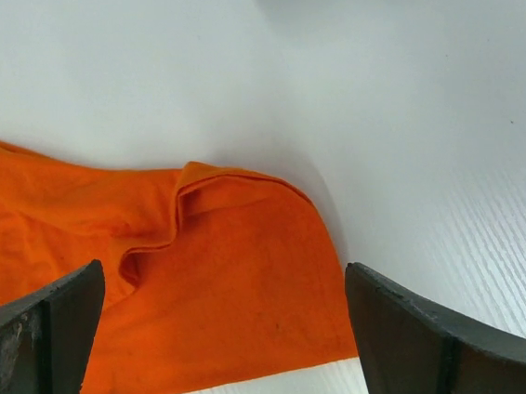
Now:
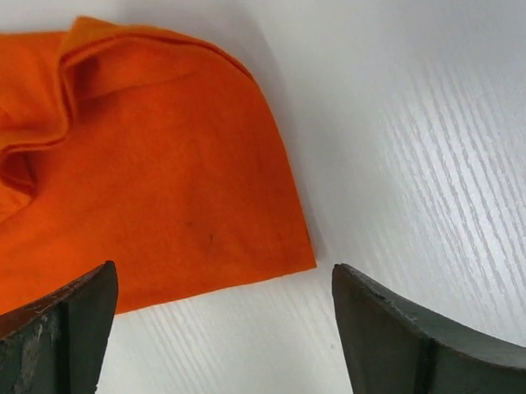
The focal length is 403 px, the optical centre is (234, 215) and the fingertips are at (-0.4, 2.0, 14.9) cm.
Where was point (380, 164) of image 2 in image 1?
[416, 268]
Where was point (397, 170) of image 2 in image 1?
[429, 274]
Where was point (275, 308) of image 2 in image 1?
[329, 389]
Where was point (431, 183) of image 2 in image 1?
[459, 286]
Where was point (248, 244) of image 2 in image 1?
[307, 332]
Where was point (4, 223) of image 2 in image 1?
[110, 309]
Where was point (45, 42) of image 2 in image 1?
[161, 176]
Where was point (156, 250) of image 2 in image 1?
[231, 335]
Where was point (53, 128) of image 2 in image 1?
[161, 237]
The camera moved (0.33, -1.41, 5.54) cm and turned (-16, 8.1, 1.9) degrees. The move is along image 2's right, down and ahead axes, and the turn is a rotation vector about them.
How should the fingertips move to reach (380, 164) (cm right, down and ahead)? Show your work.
Same point in image 1: (416, 268)
Lens distortion: small
Without the rotation = (416, 268) rotated by (16, -8.1, -1.9) degrees = (351, 150)
Shift in x = 351 − 380 = -29 px
Pixels from centre = 351 − 234 = 117 px
Depth = (focal length × move right − pixels from centre × move ahead) / shift = (403 × 0.33 − 117 × 5.54) / (-29) = (132.99 − 648.18) / (-29) = -515.19 / (-29) = 17.8 cm
Right of the camera = (x − centre x) × depth / focal length = (380 − 234) × 17.8 / 403 = 6.4 cm
Down from the camera = (y − centre y) × depth / focal length = (164 − 215) × 17.8 / 403 = -2.3 cm
From the fingertips = (right, down, depth) − fingertips = (6.4, -2.3, 17.8) − (-0.4, 2.0, 14.9) = (6.8, -4.3, 2.9) cm
Between the fingers? no
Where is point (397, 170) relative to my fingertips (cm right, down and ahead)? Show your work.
Same point in image 1: (429, 274)
Lens distortion: small
Without the rotation = (429, 274) rotated by (16, -8.1, -1.9) degrees = (363, 155)
Shift in x = 363 − 397 = -34 px
Pixels from centre = 363 − 234 = 129 px
Depth = (focal length × move right − pixels from centre × move ahead) / shift = (403 × 0.33 − 129 × 5.54) / (-34) = (132.99 − 714.66) / (-34) = -581.67 / (-34) = 17.1 cm
Right of the camera = (x − centre x) × depth / focal length = (397 − 234) × 17.1 / 403 = 6.9 cm
Down from the camera = (y − centre y) × depth / focal length = (170 − 215) × 17.1 / 403 = -1.9 cm
From the fingertips = (right, down, depth) − fingertips = (6.9, -1.9, 17.1) − (-0.4, 2.0, 14.9) = (7.3, -3.9, 2.2) cm
Between the fingers? no
